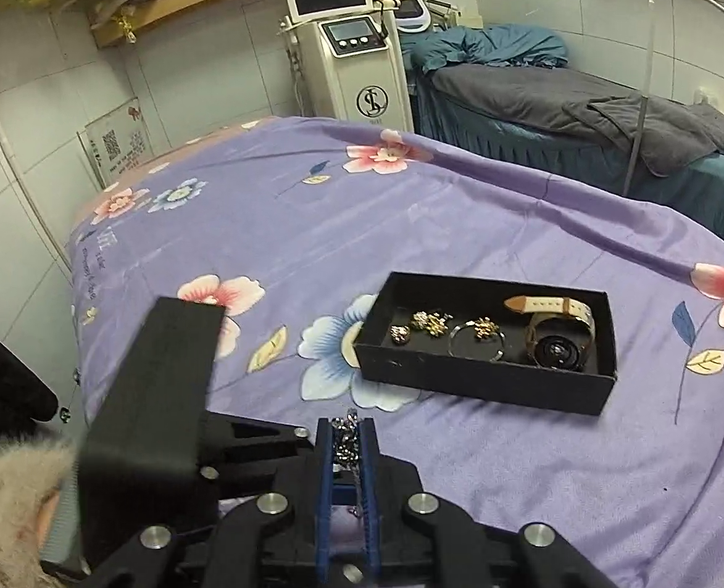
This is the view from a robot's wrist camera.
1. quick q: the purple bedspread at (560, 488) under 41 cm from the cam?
Yep.
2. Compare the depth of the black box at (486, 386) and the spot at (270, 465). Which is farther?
The black box at (486, 386).
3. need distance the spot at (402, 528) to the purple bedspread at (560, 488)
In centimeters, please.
18.3 cm.
